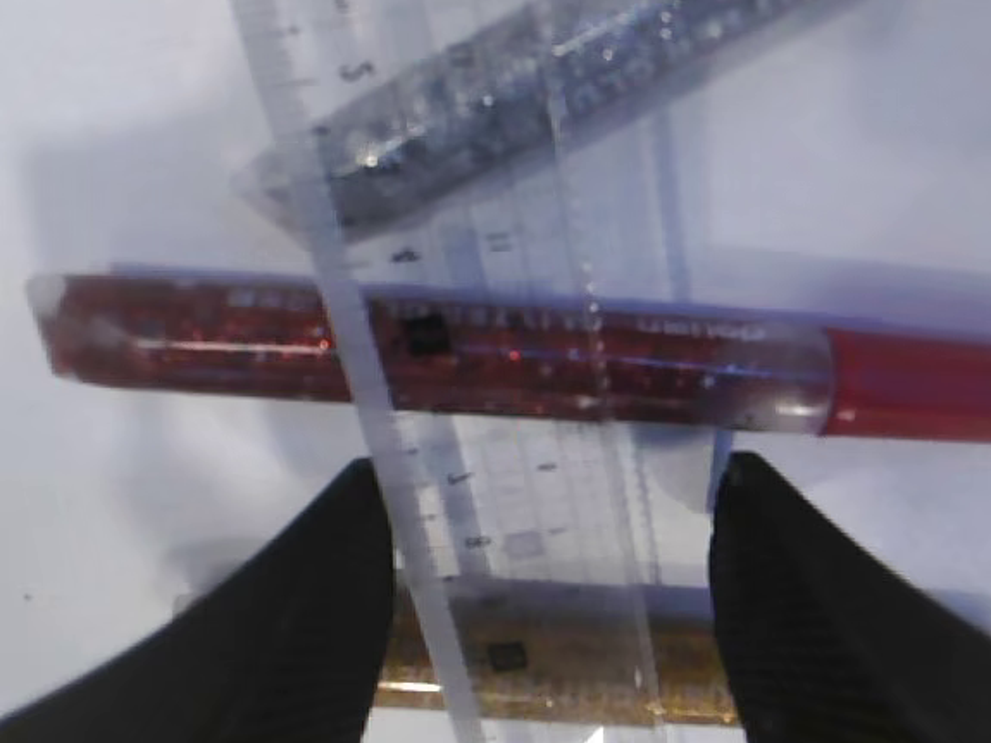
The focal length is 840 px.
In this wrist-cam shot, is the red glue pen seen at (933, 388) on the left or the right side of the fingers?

Right, that's it.

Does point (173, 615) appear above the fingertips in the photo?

No.

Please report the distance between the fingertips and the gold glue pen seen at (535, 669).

Distance is 2.9 cm.

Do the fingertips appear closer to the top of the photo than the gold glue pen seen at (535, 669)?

Yes.

